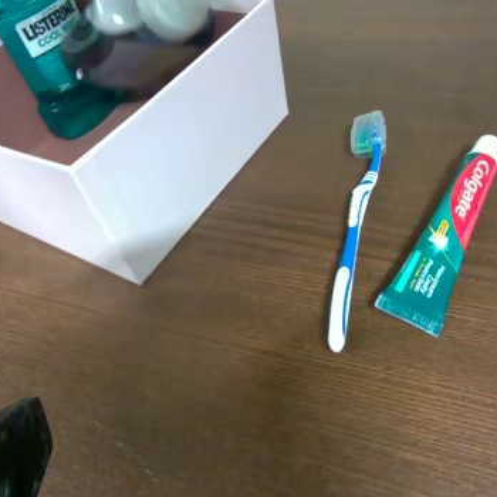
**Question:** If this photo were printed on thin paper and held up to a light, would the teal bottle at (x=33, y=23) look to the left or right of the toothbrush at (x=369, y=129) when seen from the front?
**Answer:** left

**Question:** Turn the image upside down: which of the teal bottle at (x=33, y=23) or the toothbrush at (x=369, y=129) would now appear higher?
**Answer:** the toothbrush

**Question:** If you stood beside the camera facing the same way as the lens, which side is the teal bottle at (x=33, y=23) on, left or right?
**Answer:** left

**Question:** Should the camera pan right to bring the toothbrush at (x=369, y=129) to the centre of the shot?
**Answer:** yes

